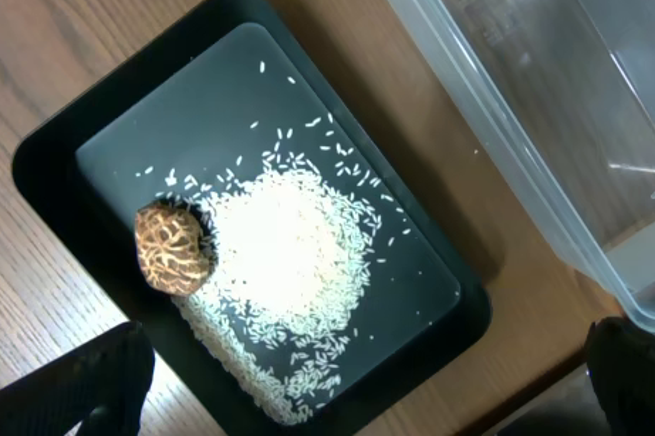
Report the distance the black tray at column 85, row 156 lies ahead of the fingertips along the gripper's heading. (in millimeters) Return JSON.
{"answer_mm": 216}
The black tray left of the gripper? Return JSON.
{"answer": true}
